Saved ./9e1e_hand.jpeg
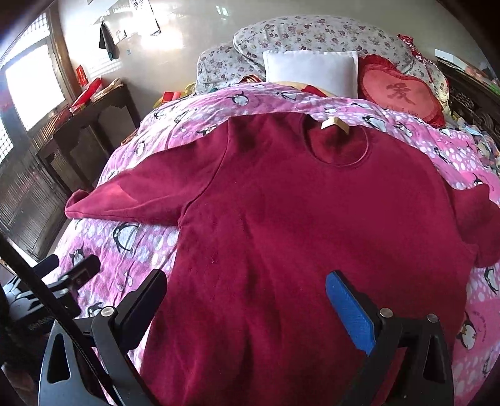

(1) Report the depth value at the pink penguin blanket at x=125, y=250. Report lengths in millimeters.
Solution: 240 millimeters
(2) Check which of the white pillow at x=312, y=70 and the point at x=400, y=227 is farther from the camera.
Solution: the white pillow at x=312, y=70
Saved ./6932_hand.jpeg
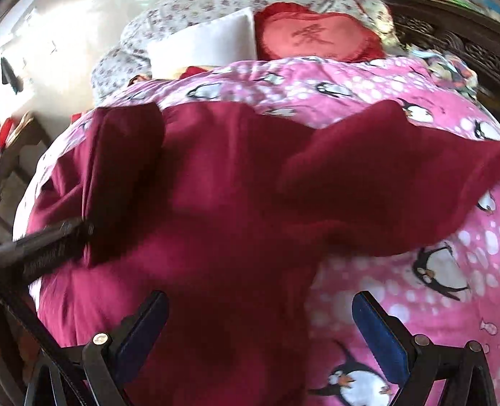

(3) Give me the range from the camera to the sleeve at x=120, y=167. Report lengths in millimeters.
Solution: 161 millimeters
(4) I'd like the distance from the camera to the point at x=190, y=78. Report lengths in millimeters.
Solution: 409 millimeters
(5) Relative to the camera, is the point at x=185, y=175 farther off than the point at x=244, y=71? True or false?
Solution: false
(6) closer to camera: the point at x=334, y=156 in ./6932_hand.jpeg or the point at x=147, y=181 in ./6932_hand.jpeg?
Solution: the point at x=334, y=156 in ./6932_hand.jpeg
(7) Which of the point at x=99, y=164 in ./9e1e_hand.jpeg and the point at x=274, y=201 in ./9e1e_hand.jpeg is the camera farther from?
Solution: the point at x=99, y=164 in ./9e1e_hand.jpeg
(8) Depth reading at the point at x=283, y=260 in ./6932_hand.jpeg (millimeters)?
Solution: 128 millimeters
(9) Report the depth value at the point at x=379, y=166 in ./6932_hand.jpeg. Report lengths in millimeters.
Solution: 142 millimeters
